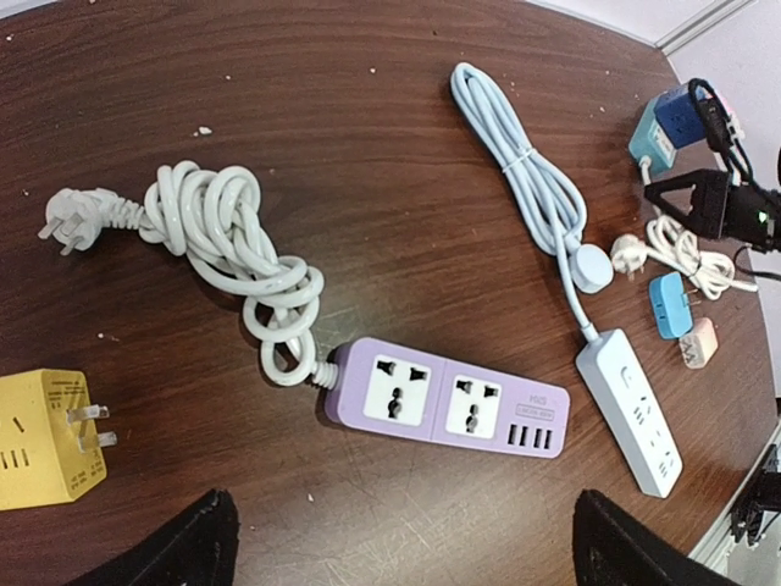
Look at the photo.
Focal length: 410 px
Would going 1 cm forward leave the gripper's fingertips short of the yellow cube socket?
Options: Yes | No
Yes

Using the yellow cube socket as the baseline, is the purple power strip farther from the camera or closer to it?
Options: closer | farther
farther

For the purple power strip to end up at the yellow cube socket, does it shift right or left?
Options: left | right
left

